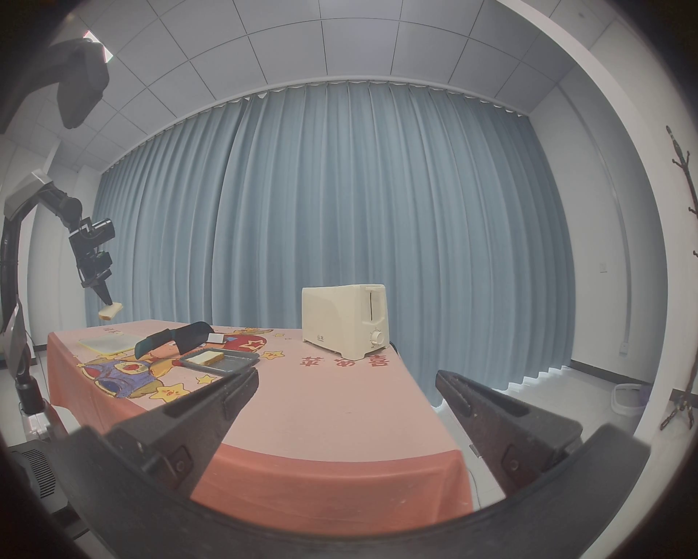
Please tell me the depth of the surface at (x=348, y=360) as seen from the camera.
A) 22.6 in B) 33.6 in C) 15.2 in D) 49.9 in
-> C
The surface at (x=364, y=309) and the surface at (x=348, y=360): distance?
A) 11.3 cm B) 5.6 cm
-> A
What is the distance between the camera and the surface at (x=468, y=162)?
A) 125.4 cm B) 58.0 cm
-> A
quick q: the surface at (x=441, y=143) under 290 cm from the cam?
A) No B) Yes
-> B
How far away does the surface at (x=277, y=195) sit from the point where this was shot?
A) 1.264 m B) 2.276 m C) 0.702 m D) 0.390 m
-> A
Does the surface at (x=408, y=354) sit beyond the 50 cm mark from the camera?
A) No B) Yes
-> B
